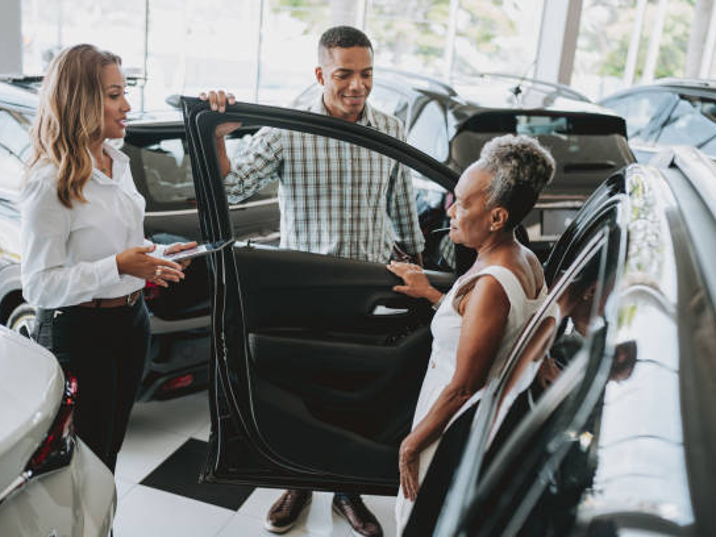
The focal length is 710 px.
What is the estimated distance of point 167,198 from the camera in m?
2.59

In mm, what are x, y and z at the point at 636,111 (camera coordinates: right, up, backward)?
(2082, 1177, -5337)

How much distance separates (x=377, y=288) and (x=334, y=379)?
0.82ft

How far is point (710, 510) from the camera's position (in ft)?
1.72

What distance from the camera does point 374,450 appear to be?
1.76m

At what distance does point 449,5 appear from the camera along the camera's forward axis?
878cm

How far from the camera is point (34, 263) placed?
5.48ft

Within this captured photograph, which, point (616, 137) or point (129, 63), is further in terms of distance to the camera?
point (129, 63)

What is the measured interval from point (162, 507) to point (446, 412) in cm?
133

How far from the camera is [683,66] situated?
476 inches

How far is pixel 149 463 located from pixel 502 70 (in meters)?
8.27

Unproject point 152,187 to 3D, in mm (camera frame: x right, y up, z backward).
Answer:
(-751, 295, -2570)

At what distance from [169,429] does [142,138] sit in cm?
114

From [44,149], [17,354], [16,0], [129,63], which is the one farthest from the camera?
[129,63]

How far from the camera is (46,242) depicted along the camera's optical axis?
1.65 metres

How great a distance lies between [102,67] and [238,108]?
38cm

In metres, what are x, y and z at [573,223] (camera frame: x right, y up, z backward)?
(0.51, 0.11, -1.69)

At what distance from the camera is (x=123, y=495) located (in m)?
2.35

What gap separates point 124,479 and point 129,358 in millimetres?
780

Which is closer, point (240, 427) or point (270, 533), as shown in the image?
point (240, 427)

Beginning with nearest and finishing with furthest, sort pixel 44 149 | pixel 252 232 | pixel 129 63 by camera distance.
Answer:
pixel 44 149, pixel 252 232, pixel 129 63

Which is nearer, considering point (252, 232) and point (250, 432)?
point (250, 432)

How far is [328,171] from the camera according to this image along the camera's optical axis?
6.92 feet
